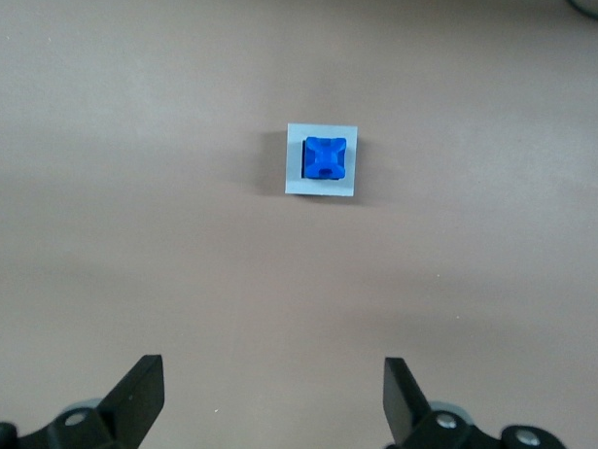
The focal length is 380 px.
Query: Find the distance between pixel (471, 202) and the camera. [centimetres]
Result: 57.8 cm
Query: Find the distance between pixel (180, 408) and the camera. [centimetres]
Result: 61.3 cm
Query: Find the distance between pixel (250, 172) and the camera. [centimetres]
Result: 56.8 cm
Query: Find the distance between pixel (389, 164) and the camera. [centimetres]
Result: 57.0 cm
Query: Find the distance between pixel (154, 79) and the camera. [centimetres]
Result: 54.9 cm
Query: Find the distance between pixel (588, 398) and the camera. [centimetres]
Result: 61.9 cm
